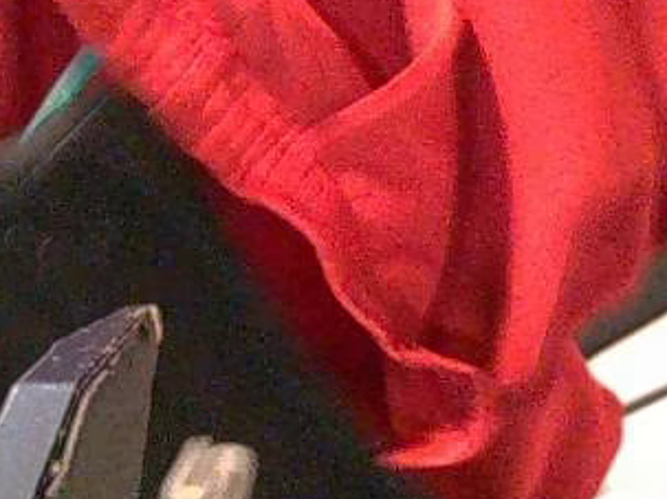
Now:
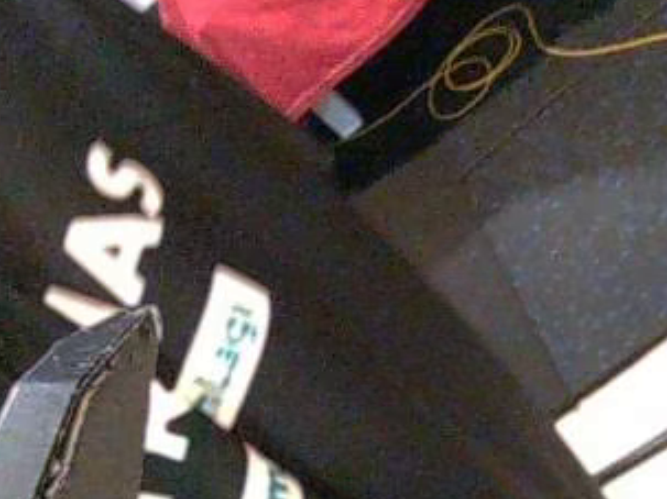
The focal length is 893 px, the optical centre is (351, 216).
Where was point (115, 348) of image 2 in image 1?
on the gripper
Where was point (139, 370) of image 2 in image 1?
on the gripper
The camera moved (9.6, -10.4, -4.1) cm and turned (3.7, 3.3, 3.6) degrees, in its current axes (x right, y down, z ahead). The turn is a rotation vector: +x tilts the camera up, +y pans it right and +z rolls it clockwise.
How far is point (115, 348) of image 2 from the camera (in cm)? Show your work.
Same point in image 1: it moves with the camera, so can't triangulate
Estimated depth ≈ 9.8 cm
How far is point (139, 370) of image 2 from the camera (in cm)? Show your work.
Same point in image 1: it moves with the camera, so can't triangulate
Estimated depth ≈ 10.3 cm
